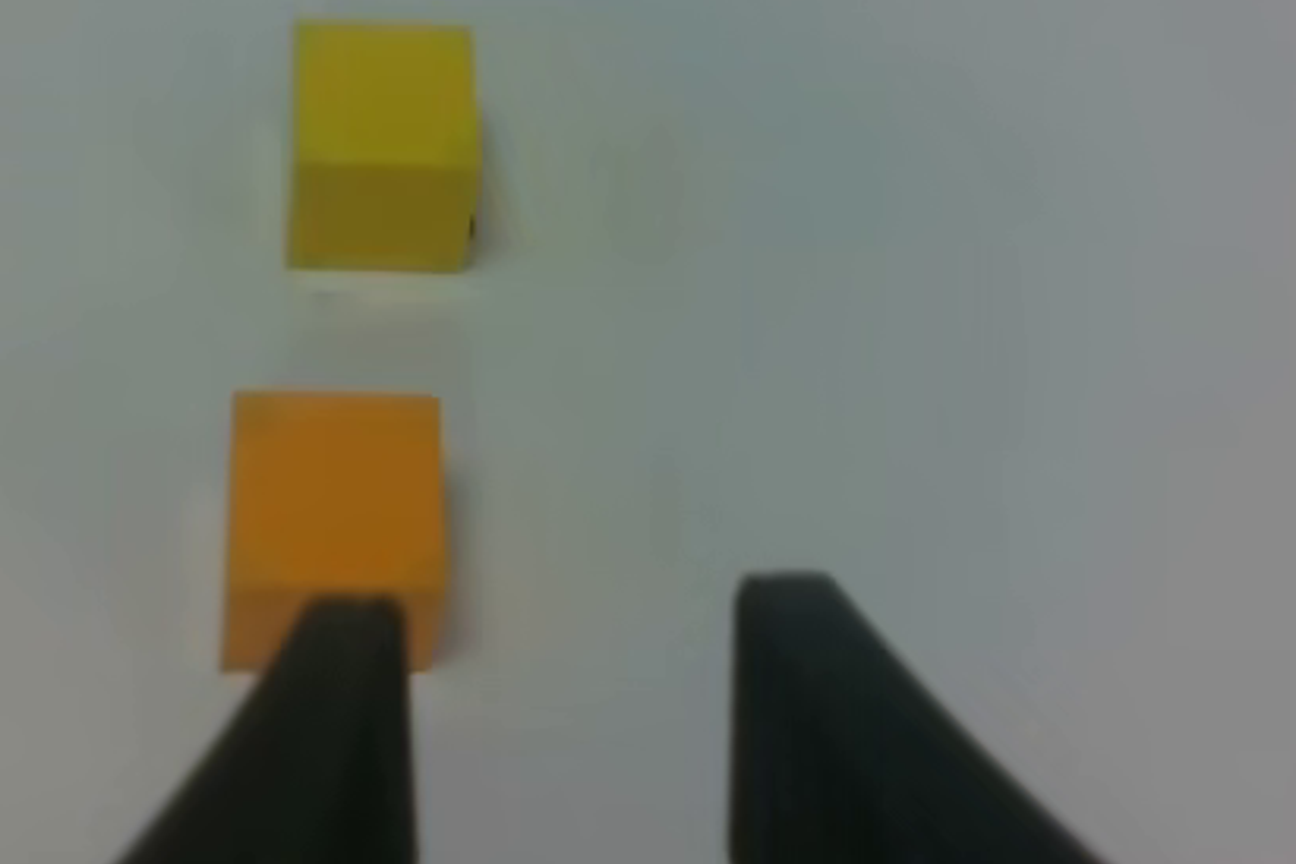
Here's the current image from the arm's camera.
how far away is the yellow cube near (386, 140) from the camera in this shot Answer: 40.6 cm
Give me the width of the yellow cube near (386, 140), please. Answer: 4.0 cm
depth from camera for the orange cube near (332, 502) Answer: 35.5 cm
